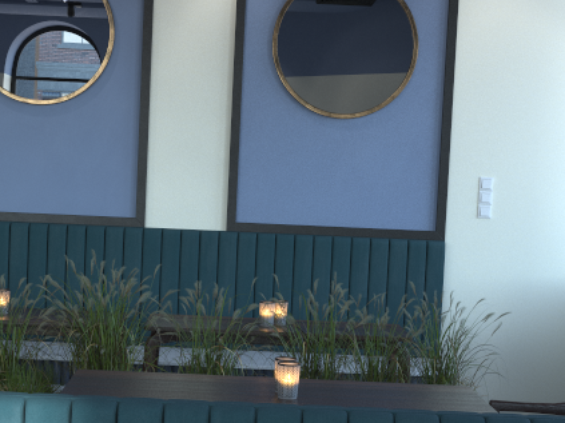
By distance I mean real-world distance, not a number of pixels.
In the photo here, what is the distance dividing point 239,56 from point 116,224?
4.01ft

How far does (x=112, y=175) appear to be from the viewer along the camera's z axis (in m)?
6.98

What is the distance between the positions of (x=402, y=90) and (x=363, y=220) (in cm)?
80

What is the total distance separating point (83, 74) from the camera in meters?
6.94

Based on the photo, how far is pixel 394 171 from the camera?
23.2ft

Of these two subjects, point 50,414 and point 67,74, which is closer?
point 50,414

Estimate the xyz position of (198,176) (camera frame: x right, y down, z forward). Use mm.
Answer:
(-499, -205, 7006)

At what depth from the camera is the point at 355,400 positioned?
398 cm

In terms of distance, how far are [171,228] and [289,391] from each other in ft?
10.4

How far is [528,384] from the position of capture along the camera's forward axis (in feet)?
23.4

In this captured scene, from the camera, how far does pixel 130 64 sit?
22.9ft

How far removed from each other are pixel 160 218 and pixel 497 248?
6.60ft

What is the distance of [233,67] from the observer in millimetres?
6994

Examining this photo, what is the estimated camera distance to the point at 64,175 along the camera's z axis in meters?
6.97

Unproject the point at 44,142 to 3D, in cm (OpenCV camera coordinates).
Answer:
(-140, -41, 696)

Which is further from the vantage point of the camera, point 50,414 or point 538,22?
point 538,22

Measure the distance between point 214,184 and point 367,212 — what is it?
93 cm

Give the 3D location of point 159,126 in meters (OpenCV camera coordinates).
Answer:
(-0.73, -0.50, 6.99)

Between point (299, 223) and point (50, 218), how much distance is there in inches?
58.2

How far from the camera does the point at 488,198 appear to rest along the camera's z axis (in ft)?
23.2
